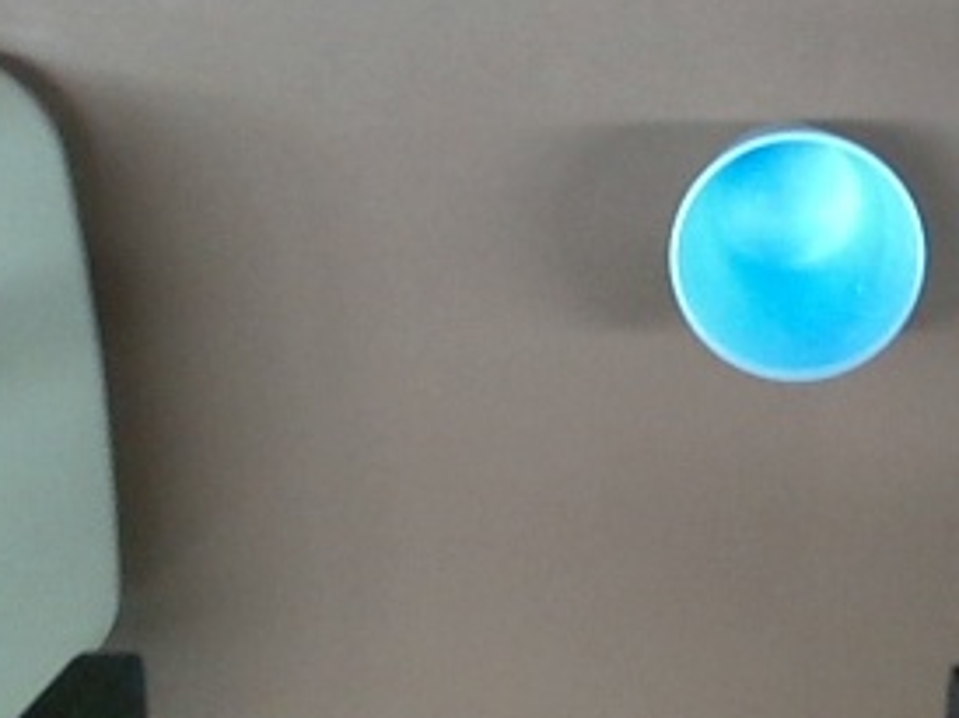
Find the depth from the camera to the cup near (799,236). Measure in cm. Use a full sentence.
The cup near (799,236) appears at a camera distance of 49.0 centimeters.
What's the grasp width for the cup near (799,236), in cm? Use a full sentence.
The width of the cup near (799,236) is 8.2 centimeters.
